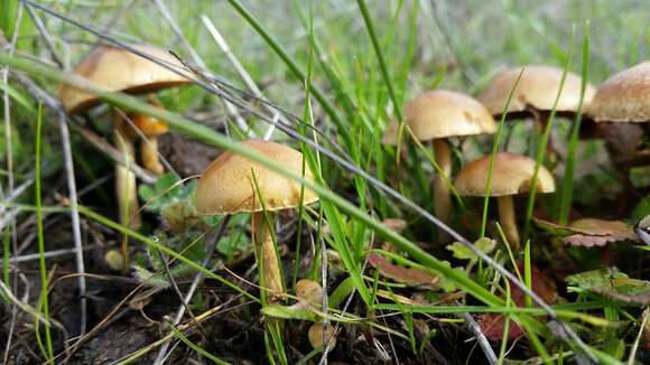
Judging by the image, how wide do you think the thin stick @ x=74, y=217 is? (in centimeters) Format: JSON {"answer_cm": 0.2}
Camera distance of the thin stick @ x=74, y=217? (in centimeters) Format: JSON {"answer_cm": 18.6}
